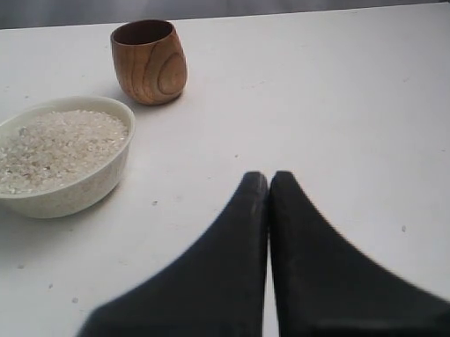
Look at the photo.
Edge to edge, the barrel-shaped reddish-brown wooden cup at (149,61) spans 7 cm.
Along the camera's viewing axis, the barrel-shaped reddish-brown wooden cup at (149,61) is 45 cm out.
